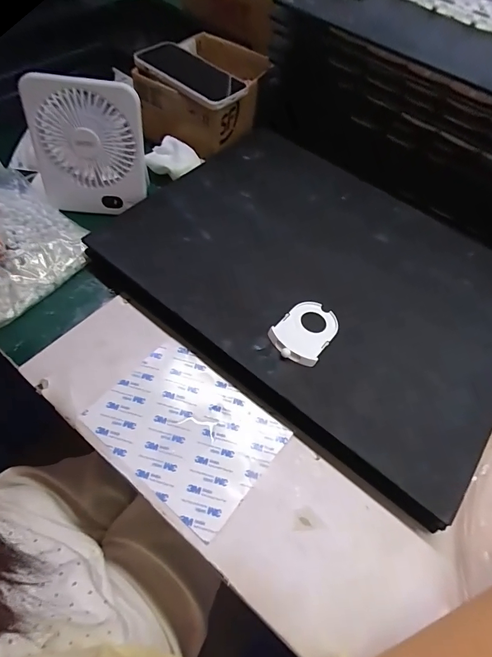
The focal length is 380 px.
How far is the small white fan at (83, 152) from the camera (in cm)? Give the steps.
Opposite edges: (84, 78), (84, 213)
Physical size ≈ 17.4 cm
Apparent size = 213 - 78 = 135 px
Distance from the camera = focal length * physical size / apparent size = 380 * 17.4 / 135 = 49.0 cm
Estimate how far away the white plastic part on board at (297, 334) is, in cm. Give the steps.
Opposite edges: (321, 304), (283, 358)
Physical size ≈ 7.3 cm
Apparent size = sqrt((321 - 283)^2 + (358 - 304)^2) = 66 px
Distance from the camera = focal length * physical size / apparent size = 380 * 7.3 / 66 = 42.0 cm
